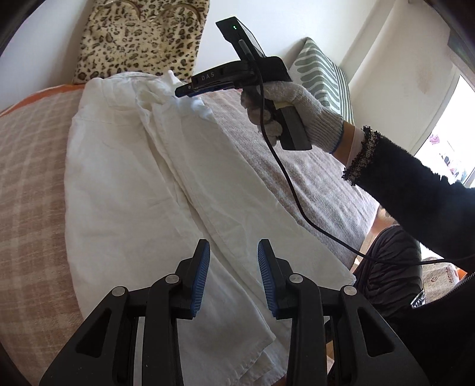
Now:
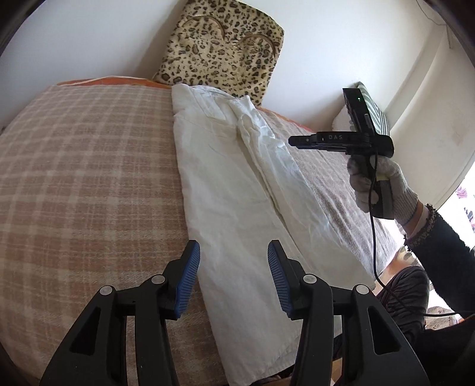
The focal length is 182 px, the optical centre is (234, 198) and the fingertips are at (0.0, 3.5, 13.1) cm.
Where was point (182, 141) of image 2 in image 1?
[70, 147]
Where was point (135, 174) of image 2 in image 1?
[30, 204]
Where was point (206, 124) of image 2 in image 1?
[106, 117]
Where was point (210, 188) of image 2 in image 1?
[93, 199]
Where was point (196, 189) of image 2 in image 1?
[78, 205]
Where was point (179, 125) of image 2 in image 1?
[72, 128]
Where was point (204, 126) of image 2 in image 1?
[102, 120]
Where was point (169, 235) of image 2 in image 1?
[59, 271]
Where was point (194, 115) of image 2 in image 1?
[95, 110]
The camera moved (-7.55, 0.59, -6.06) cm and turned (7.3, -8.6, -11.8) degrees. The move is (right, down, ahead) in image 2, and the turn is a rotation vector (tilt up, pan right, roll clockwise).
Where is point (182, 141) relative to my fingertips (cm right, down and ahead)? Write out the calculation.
Same point in image 1: (70, 147)
Lens distortion: too large to triangulate
Depth ≈ 23.1 cm
Right of the camera ≈ -7.0 cm
Down from the camera ≈ -7.7 cm
Offset = (right, down, depth) − fingertips = (-7.0, -7.7, 23.1) − (0.0, 3.5, 13.1) = (-7.0, -11.2, 10.0) cm
Would closing now pinch that exact spot? no
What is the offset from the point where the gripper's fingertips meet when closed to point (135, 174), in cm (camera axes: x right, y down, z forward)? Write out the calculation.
Same point in image 1: (30, 204)
Lens distortion: too large to triangulate
Depth ≈ 17.5 cm
Right of the camera ≈ -10.8 cm
Down from the camera ≈ -2.6 cm
Offset = (right, down, depth) − fingertips = (-10.8, -2.6, 17.5) − (0.0, 3.5, 13.1) = (-10.8, -6.1, 4.4) cm
Would closing now pinch that exact spot? no
